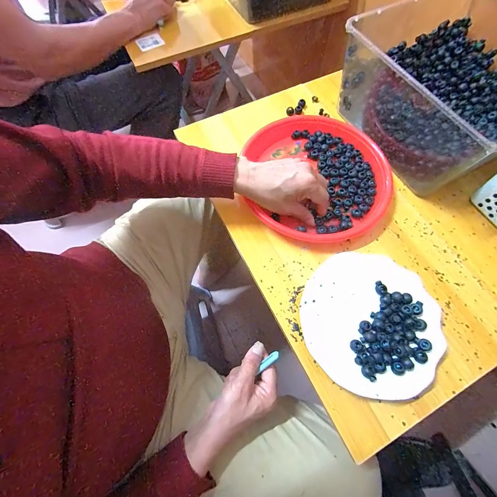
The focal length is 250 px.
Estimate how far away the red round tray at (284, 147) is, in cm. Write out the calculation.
Edge pixels: (244, 199), (392, 199)
Physical span ≈ 25.7 cm
Apparent span = 392 − 244 = 148 px
Distance = focal length × physical span ÷ apparent span = 250 × 25.7 ÷ 148 = 43.4 cm
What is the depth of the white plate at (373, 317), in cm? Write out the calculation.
Edge pixels: (373, 254), (373, 399)
Physical span ≈ 20.1 cm
Apparent span = 399 − 254 = 145 px
Distance = focal length × physical span ÷ apparent span = 250 × 20.1 ÷ 145 = 34.7 cm
